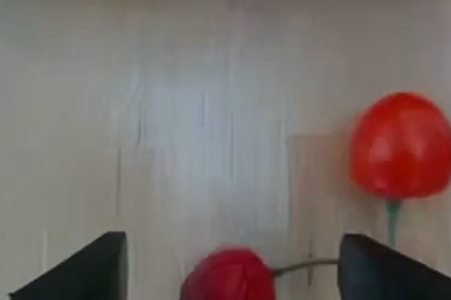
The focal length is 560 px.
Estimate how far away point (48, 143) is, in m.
0.129
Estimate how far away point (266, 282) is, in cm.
12.1
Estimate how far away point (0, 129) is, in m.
0.128
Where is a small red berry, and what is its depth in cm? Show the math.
Pixel: (227, 292)
Endpoints: (180, 294), (275, 294)
Span in the image = 275 - 180 = 95 px
Actual span ~ 2.0 cm
Depth = focal length * actual span / span in the image = 560 * 2.0 / 95 = 11.8 cm
